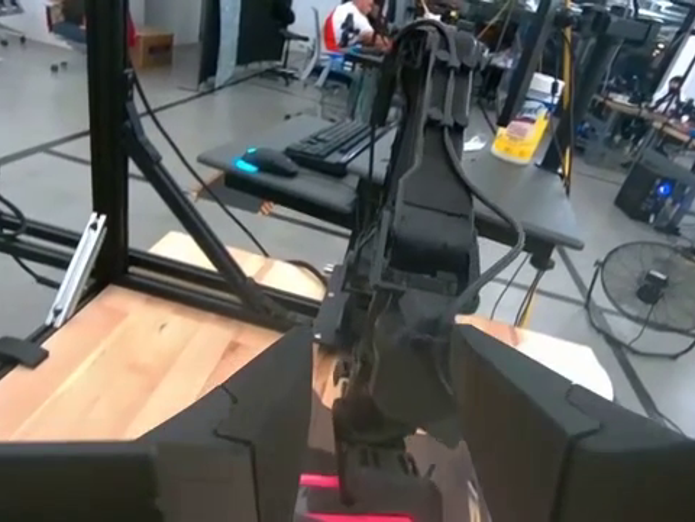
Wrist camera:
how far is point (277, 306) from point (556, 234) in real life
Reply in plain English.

It's about 20.9 inches.

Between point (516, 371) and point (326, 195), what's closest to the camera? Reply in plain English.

Point (516, 371), it seems.

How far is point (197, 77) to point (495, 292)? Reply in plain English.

~166.9 inches

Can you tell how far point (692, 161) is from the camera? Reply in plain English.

Looks like 192.4 inches.

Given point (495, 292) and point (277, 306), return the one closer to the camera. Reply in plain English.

Point (277, 306) is closest.

